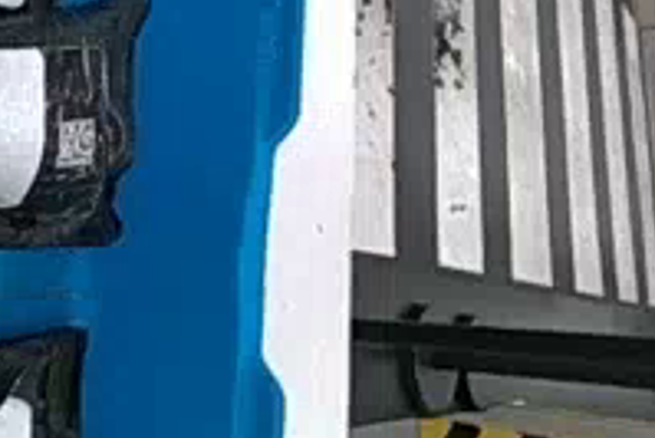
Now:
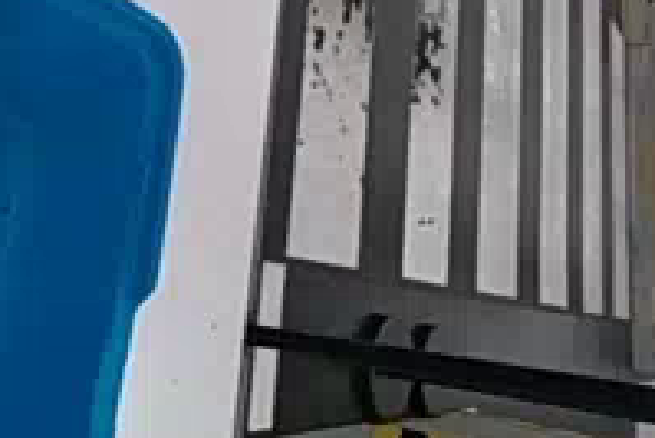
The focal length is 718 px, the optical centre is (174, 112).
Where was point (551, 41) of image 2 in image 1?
[566, 24]
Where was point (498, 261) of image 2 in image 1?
[532, 248]
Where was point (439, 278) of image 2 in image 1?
[475, 265]
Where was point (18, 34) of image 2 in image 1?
out of view
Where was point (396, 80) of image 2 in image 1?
[419, 64]
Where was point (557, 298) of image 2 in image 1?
[592, 285]
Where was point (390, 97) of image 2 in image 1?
[413, 80]
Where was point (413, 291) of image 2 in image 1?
[450, 279]
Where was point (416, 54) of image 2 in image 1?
[436, 36]
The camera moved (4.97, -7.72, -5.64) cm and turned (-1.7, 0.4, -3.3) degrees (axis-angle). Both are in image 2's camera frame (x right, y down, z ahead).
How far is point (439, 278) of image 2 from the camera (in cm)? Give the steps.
Same point in image 1: (475, 265)
Lens distortion: small
With the camera's turn undone = (475, 265) rotated by (1.7, -0.4, 3.3) degrees = (459, 259)
Shift in x = 459 - 439 = 20 px
Pixels from centre = 459 - 174 = 285 px
Depth = (focal length * move right - pixels from centre * move ahead) / shift = (718 * 4.97 - 285 * (-5.64)) / 20 = (3568.46 - (-1607.4)) / 20 = 5175.86 / 20 = 258.8 cm
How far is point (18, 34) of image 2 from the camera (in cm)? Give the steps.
Same point in image 1: out of view, so can't triangulate
Depth by eye: about 31.1 cm
